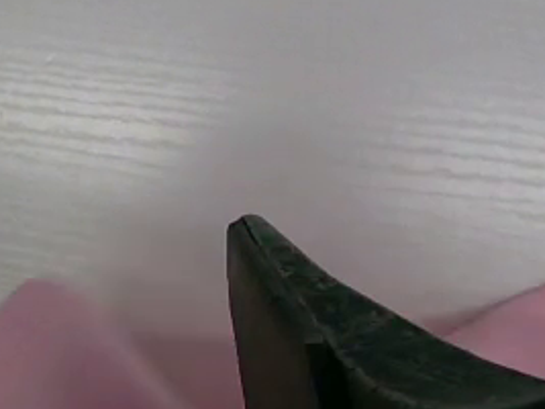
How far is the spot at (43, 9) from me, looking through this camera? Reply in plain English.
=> 0.270 m from the camera.
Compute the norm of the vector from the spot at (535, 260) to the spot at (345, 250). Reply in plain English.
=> My estimate is 0.063 m.
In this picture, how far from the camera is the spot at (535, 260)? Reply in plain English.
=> Around 0.288 m.
